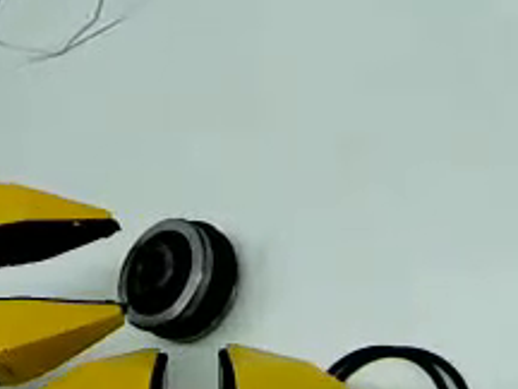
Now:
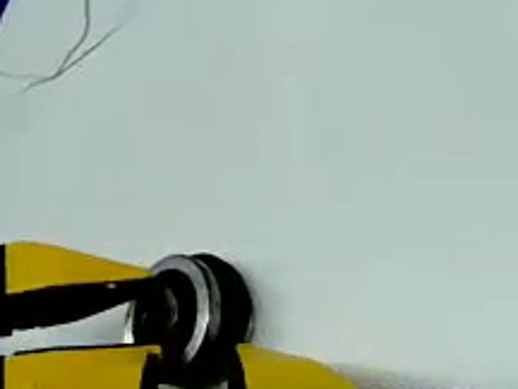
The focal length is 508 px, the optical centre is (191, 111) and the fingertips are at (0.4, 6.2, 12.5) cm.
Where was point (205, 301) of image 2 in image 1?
[198, 261]
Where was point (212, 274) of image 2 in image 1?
[207, 238]
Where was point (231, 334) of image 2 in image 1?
[218, 293]
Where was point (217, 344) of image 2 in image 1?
[204, 301]
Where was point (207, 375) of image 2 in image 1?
[191, 328]
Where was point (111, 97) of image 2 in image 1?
[119, 76]
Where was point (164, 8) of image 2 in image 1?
[179, 0]
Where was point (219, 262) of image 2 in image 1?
[212, 229]
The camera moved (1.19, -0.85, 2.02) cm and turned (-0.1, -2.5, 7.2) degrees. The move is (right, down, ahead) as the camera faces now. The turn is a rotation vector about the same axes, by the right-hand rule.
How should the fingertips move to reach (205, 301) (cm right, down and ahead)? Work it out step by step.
In image 1: (198, 261)
Lens distortion: too large to triangulate
Depth ≈ 13.8 cm
Right of the camera ≈ 0.4 cm
Down from the camera ≈ 5.4 cm
From the fingertips = (right, down, depth) - fingertips = (0.4, 5.4, 13.8) - (0.4, 6.2, 12.5) = (0.0, -0.8, 1.3) cm
Would the fingertips close on that exact spot? maybe
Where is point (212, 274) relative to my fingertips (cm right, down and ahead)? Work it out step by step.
In image 1: (207, 238)
Lens distortion: too large to triangulate
Depth ≈ 14.5 cm
Right of the camera = (x - centre x) · depth / focal length = (212 - 191) · 14.5 / 508 = 0.6 cm
Down from the camera = (y - centre y) · depth / focal length = (274 - 111) · 14.5 / 508 = 4.7 cm
From the fingertips = (right, down, depth) - fingertips = (0.6, 4.7, 14.5) - (0.4, 6.2, 12.5) = (0.2, -1.5, 2.0) cm
Would the fingertips close on that exact spot? no
